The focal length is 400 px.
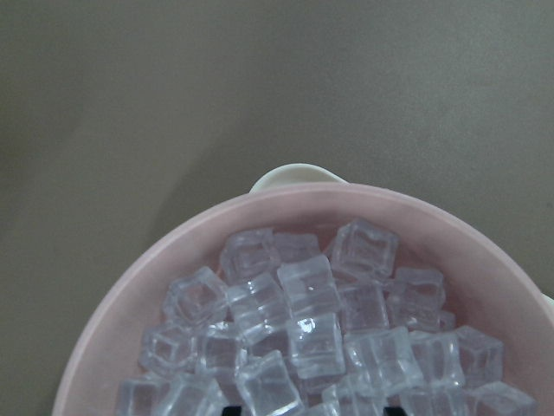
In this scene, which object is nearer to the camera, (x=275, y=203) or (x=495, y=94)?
(x=275, y=203)

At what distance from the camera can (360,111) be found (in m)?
0.27

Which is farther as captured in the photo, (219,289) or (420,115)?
(420,115)

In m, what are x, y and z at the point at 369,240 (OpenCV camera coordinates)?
(0.042, 0.016, 0.186)

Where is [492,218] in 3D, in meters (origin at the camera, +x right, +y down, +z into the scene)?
(0.140, 0.008, 0.262)

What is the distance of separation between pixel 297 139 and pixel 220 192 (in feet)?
0.20

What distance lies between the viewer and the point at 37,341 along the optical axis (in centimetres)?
24.0

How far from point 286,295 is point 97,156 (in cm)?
15.6

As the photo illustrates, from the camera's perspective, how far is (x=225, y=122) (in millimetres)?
261

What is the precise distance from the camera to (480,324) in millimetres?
188

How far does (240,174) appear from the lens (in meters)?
0.26

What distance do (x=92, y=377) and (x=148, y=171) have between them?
13.4cm

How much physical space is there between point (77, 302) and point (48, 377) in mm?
46

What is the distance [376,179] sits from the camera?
0.26m

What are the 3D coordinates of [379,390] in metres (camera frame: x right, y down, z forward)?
(0.045, 0.081, 0.176)

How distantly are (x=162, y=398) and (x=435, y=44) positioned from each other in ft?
0.88

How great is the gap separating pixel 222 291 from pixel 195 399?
0.155 feet

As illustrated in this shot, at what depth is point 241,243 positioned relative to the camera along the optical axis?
0.19 m

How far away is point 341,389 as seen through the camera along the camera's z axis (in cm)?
17.8

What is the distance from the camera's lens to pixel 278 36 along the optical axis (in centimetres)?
27.0

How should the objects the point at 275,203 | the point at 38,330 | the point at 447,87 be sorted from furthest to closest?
the point at 447,87 → the point at 38,330 → the point at 275,203

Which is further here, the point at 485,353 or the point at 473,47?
the point at 473,47

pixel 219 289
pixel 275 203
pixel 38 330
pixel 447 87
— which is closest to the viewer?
pixel 275 203
